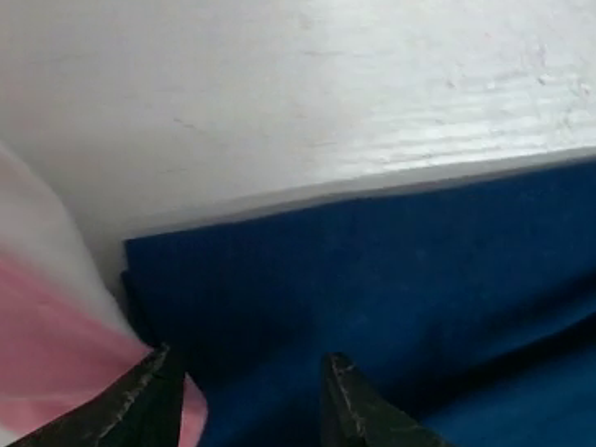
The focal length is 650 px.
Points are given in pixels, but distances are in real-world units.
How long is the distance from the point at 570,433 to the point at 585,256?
61 millimetres

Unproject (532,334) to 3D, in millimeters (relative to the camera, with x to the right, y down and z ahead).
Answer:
(64, 30, 175)

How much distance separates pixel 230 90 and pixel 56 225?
0.05m

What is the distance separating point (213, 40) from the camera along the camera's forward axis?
140mm

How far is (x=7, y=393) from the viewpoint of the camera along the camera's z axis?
0.483 feet

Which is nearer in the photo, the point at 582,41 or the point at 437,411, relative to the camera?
the point at 582,41

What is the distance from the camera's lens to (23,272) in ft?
0.45

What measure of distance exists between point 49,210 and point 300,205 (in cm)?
5.8

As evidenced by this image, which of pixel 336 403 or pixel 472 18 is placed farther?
pixel 472 18

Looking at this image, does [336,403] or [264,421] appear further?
[264,421]

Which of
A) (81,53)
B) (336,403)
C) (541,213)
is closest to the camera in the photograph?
(336,403)

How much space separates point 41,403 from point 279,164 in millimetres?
82

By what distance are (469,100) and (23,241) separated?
0.342ft

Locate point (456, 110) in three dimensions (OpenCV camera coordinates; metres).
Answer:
(0.036, -0.025, 0.150)

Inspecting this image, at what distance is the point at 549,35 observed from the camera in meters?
0.15

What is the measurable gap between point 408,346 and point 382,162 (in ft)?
0.17

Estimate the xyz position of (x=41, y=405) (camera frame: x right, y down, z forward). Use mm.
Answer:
(-63, 45, 153)

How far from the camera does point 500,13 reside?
143 mm

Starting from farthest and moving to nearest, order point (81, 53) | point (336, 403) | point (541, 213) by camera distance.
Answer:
point (541, 213), point (81, 53), point (336, 403)

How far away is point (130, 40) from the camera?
138mm

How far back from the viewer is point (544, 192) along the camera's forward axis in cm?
15.9

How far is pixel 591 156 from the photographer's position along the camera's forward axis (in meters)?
0.16

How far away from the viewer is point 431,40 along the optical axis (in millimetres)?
144
